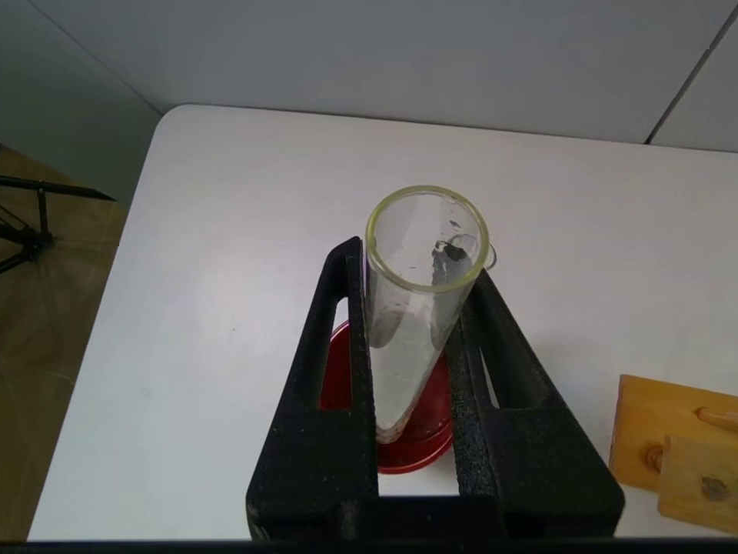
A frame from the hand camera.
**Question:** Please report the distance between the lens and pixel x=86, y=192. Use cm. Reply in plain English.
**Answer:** Along the camera's viewing axis, pixel x=86, y=192 is 121.6 cm out.

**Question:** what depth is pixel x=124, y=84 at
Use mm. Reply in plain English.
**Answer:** The range from the camera to pixel x=124, y=84 is 420 mm.

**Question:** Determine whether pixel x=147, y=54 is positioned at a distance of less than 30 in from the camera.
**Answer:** yes

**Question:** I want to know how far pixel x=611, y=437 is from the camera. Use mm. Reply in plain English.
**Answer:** Pixel x=611, y=437 appears at a camera distance of 310 mm.

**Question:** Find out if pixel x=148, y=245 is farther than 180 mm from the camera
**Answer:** yes

